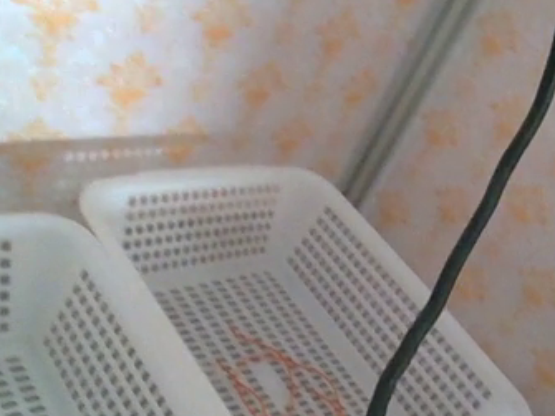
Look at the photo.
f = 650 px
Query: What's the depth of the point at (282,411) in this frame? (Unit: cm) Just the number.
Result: 54.5
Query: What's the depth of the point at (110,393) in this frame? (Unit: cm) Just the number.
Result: 44.6
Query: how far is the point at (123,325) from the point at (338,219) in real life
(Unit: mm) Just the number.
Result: 276
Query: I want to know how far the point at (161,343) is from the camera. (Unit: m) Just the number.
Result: 0.431
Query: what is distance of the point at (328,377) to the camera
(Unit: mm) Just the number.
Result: 597
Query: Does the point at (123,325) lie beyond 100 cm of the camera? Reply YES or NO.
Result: NO
